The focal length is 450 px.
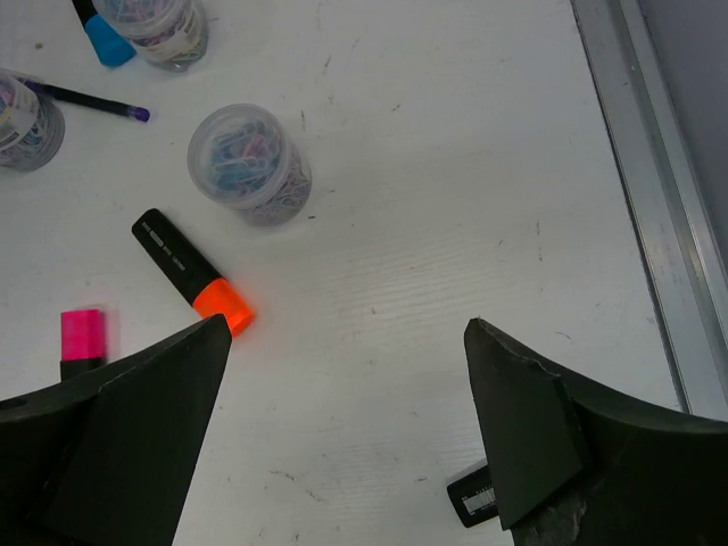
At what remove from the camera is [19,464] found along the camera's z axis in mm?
61

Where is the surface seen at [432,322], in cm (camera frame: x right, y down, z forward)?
(4.2, 2.6, 27.1)

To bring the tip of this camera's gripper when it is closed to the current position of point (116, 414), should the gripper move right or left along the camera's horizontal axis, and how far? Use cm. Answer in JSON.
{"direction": "left", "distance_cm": 4.1}

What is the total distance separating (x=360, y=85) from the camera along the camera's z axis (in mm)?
301

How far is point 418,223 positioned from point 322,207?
0.063 m

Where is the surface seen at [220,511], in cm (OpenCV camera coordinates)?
(-8.9, 14.3, 27.3)

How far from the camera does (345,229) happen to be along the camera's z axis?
0.288 m

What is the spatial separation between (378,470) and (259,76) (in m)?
0.274

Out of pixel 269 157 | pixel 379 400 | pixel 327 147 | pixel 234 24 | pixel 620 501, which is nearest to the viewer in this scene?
pixel 620 501

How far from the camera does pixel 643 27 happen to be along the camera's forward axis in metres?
0.292

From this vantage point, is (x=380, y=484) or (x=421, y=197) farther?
(x=421, y=197)

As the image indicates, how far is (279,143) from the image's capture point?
0.244 meters

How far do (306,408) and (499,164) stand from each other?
194 mm

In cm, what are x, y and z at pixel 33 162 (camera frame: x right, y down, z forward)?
(-24.1, -8.6, 32.0)

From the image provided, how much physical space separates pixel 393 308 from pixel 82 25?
1.032ft

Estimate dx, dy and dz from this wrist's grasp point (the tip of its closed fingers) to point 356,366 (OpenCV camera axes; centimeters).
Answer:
(0.2, 3.7, 12.5)

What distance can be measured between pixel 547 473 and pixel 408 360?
0.609 feet

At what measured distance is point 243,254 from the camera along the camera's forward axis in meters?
0.295

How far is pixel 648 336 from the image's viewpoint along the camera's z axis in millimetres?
253

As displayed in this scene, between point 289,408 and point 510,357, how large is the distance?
7.77 inches

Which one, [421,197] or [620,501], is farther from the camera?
[421,197]

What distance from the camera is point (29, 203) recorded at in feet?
1.068

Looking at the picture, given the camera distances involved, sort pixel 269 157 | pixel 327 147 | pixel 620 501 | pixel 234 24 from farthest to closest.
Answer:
pixel 234 24
pixel 327 147
pixel 269 157
pixel 620 501

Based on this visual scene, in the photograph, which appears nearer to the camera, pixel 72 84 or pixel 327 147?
pixel 327 147

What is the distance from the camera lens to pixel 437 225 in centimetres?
28.0

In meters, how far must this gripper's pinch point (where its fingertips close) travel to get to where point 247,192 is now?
0.131

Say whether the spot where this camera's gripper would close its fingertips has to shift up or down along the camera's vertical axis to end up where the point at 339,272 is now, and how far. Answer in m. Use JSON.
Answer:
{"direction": "up", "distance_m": 0.021}
